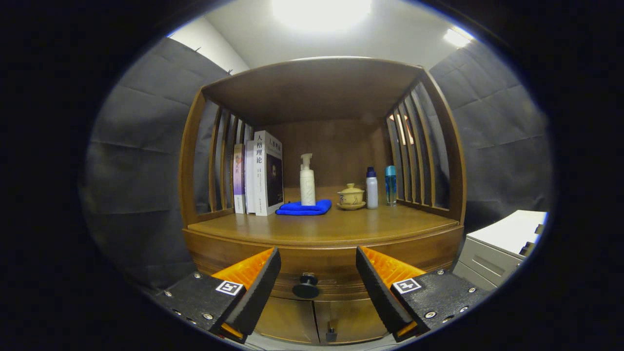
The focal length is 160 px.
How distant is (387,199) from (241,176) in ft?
1.51

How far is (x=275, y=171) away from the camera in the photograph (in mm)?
489

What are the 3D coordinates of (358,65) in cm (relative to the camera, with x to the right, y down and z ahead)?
(8.6, -27.4, 23.0)

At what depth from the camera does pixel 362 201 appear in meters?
0.47

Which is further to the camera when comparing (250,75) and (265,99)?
(265,99)

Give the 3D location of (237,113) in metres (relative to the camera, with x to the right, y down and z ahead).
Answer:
(-0.260, -0.261, 0.435)

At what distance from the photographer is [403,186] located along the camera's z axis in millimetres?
456

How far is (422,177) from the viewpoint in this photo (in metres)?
0.34

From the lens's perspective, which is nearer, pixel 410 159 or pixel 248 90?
pixel 248 90

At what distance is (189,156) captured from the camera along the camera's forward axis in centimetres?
25.7

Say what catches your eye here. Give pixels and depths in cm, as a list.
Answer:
- white pump bottle [307,181]: 46.6 cm
- drawer [321,265]: 20.1 cm
- wooden desk [336,225]: 29.8 cm
- light blue bottle [390,184]: 46.5 cm
- blue cap [371,173]: 44.9 cm
- folded blue cloth [304,208]: 41.9 cm

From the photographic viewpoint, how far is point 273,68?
9.29 inches

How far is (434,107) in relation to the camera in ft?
0.72

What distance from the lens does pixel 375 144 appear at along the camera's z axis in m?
0.56

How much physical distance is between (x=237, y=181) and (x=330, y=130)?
1.270 ft

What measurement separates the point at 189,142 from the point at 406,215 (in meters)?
0.52

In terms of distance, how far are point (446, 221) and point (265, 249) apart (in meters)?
0.31

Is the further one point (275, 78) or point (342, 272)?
point (275, 78)
